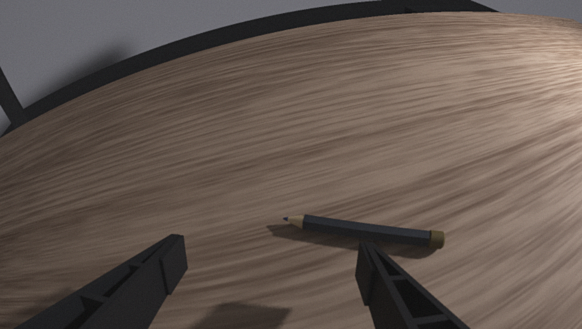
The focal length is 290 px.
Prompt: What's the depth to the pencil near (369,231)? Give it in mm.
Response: 144 mm.

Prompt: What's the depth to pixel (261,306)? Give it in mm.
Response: 131 mm.

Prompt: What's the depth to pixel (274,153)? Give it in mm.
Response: 213 mm.

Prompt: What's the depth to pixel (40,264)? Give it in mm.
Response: 159 mm.

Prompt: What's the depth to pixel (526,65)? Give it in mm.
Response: 276 mm.

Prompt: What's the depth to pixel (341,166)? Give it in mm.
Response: 193 mm.

